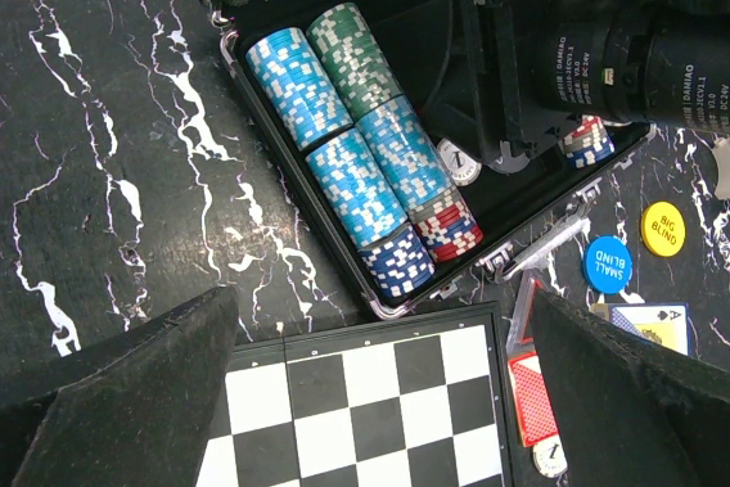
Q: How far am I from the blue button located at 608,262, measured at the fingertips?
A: 340mm
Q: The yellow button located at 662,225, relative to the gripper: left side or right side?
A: right
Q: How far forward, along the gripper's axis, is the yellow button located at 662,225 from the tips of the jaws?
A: 224mm
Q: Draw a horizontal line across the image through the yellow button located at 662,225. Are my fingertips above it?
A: no
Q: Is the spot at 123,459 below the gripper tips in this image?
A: yes
